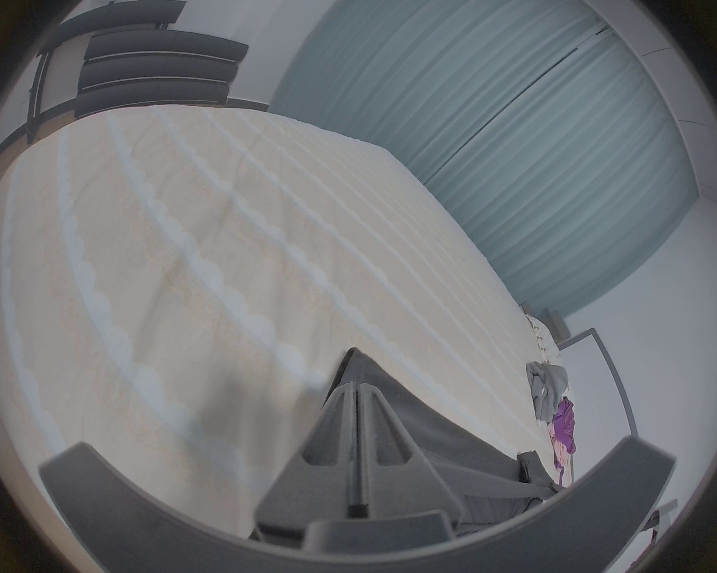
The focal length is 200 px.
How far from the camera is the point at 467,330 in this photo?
0.342m

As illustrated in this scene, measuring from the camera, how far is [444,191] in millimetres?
1270

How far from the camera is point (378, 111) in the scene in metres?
1.138

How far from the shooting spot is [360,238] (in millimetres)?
272

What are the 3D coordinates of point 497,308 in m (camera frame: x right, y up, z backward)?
(0.495, -0.076, -0.616)

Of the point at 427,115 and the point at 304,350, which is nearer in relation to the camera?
the point at 304,350

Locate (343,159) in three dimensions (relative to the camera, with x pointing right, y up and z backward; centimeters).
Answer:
(-3.7, 31.2, -43.6)

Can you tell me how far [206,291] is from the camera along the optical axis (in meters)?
0.117

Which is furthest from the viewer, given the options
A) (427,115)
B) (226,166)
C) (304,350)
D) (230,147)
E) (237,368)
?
(427,115)

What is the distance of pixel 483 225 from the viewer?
1284 mm

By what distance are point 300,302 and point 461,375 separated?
0.810ft

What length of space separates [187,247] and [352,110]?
1690 mm

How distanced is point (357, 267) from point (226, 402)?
0.185 meters

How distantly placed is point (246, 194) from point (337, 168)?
25.1cm

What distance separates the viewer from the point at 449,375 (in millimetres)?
236

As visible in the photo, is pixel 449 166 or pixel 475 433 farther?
pixel 449 166

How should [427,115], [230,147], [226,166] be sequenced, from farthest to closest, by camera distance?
[427,115], [230,147], [226,166]

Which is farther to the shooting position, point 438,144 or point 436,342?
point 438,144

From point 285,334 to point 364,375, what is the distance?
0.070 meters

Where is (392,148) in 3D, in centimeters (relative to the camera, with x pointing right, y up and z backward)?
(24.4, 99.6, -125.0)

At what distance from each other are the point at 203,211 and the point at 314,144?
358 mm

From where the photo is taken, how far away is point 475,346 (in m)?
0.330

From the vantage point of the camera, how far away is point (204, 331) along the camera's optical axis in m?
0.104
